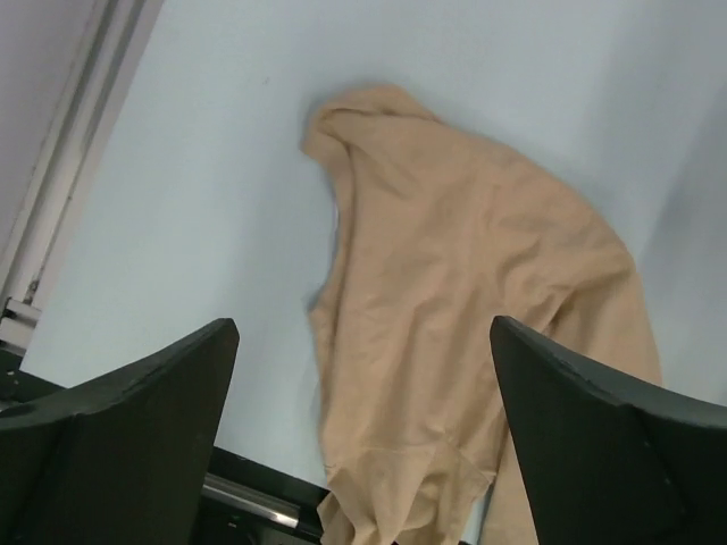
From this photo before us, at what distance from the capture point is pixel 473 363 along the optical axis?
411 mm

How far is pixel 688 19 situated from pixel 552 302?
10.97 inches

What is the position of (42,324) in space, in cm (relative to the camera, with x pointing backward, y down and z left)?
(-39.7, 5.4, 29.0)

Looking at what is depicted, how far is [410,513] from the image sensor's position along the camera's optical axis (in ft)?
1.365

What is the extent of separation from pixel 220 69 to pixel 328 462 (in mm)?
366

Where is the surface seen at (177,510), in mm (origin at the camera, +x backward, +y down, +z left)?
(-105, 59, 45)

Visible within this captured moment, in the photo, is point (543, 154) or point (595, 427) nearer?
point (595, 427)

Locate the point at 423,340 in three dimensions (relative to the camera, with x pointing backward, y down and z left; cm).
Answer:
(-40.6, 6.8, -5.5)

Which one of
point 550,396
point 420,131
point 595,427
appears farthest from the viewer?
point 420,131

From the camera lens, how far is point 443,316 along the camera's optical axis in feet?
1.329

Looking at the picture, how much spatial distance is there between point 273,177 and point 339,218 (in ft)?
0.224

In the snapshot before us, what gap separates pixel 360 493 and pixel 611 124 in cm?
40.9

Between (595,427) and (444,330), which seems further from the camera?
(444,330)

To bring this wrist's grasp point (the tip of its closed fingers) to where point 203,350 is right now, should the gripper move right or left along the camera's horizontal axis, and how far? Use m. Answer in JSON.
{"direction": "left", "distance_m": 0.042}

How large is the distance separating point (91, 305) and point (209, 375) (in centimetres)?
33.9

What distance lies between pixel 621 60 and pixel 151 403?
463mm

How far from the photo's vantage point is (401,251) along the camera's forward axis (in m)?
0.398

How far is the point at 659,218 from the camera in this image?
0.409 meters

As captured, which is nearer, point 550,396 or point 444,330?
point 550,396

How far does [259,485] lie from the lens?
1.376ft

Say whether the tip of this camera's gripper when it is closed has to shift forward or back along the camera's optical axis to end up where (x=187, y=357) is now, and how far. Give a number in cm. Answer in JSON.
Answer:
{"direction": "back", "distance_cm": 3.8}

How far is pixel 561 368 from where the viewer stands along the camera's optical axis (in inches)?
3.88

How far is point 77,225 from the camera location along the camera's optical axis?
0.395 meters

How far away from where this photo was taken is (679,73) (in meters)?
0.398

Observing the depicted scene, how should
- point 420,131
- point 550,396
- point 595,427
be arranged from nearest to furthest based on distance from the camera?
point 595,427, point 550,396, point 420,131

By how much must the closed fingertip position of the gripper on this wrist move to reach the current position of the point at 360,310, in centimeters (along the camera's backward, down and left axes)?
(-25.3, 2.2, 0.1)

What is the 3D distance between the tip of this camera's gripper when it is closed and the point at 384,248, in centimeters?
25.1
